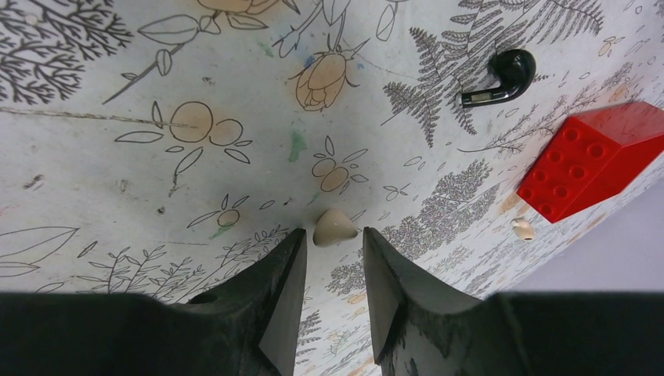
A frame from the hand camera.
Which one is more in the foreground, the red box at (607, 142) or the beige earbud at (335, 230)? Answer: the beige earbud
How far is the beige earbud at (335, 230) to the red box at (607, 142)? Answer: about 0.16 m
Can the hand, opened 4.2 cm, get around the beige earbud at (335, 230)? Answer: yes
